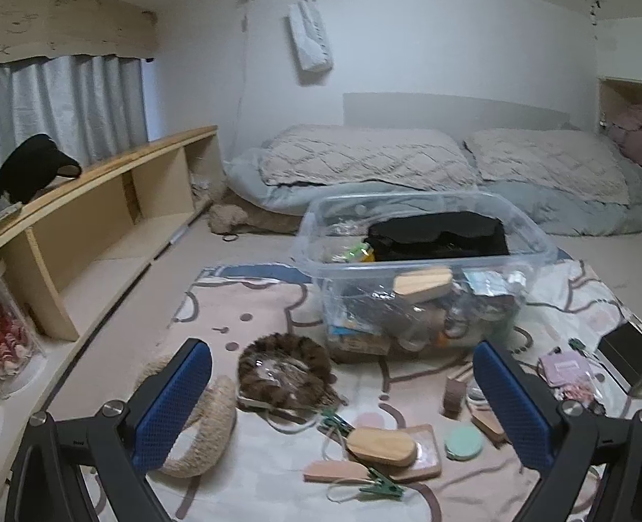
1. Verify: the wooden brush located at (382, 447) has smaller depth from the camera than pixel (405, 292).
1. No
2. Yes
2
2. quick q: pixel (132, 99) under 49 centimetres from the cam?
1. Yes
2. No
2
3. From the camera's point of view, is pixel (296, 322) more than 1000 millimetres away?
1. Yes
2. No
2
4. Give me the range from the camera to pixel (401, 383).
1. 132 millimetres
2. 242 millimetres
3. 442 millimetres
3
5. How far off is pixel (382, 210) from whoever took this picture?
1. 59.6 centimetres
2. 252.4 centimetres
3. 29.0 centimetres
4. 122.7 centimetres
1
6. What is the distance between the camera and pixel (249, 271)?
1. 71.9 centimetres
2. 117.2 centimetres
1
